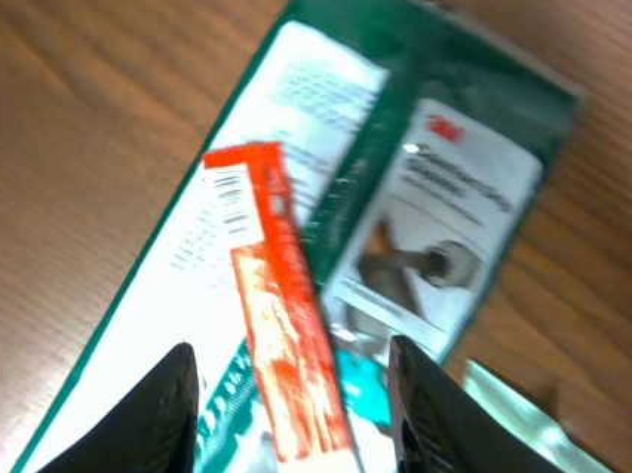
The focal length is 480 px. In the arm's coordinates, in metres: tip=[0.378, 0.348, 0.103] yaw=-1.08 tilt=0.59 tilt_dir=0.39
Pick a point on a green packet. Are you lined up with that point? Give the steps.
Green packet: pixel (379, 83)
Spot straight below the gripper: (268, 333)
Error right in the image ≈ 0.046 m
Error up in the image ≈ 0.103 m
Image right, in the arm's axes = (cos(yaw), sin(yaw)) = (cos(-1.08), sin(-1.08)) = (0.471, -0.882)
Image up, in the arm's axes = (-sin(yaw), cos(yaw)) = (0.882, 0.471)
Move = error right × image right + error up × image up = 0.046 × (0.471, -0.882) + 0.103 × (0.882, 0.471) = (0.113, 0.008) m
Goal = tip + move = (0.378, 0.348) + (0.113, 0.008) = (0.491, 0.356) m
Distance to move = √(0.113² + 0.008²) = 0.113 m
Lined up (within 0.02 m)? 0.113 ≥ 0.02, so no
